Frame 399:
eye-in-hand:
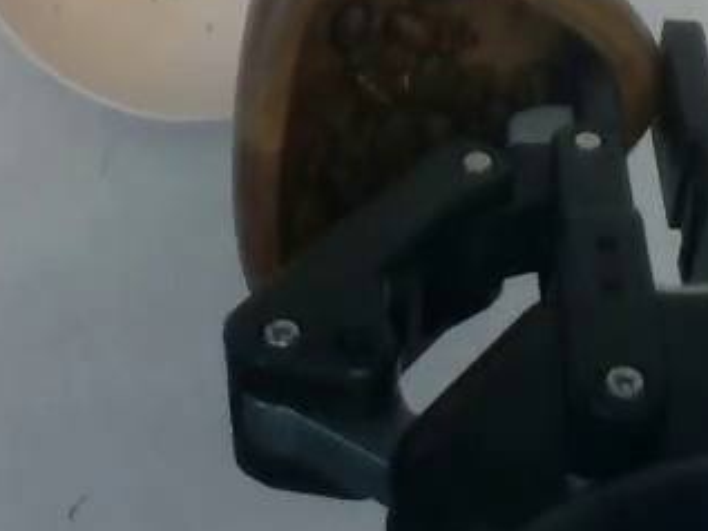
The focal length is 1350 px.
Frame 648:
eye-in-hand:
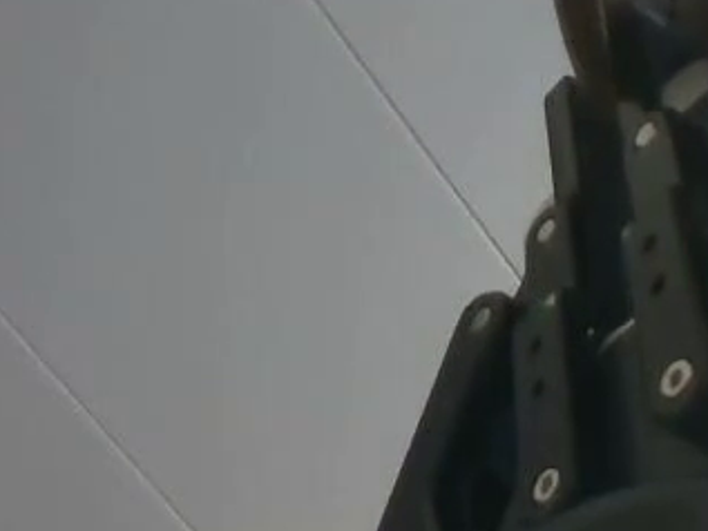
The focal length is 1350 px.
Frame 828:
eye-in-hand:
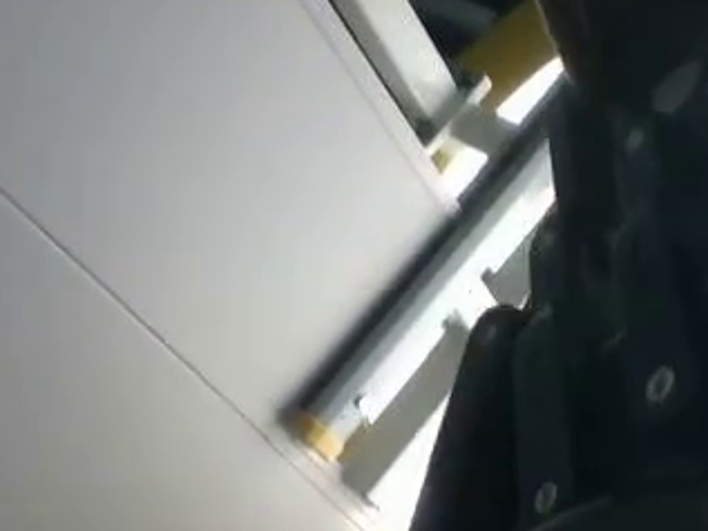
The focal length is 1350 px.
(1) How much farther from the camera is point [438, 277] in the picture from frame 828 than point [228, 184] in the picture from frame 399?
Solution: 1.102 m
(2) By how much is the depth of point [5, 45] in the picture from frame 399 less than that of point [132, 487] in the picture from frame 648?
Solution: 0.834 m
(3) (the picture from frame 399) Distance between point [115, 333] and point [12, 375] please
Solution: approximately 0.050 m
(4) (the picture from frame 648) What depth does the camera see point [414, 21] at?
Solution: approximately 1.191 m
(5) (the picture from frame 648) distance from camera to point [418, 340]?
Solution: approximately 1.259 m
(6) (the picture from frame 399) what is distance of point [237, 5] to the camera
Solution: approximately 0.460 m
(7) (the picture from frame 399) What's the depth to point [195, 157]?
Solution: approximately 0.507 m
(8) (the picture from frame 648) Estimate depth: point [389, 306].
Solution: approximately 1.254 m
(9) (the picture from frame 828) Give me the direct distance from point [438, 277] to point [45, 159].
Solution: approximately 0.509 m
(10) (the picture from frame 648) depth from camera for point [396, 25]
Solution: approximately 1.193 m
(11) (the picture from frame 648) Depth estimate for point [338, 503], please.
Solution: approximately 1.303 m
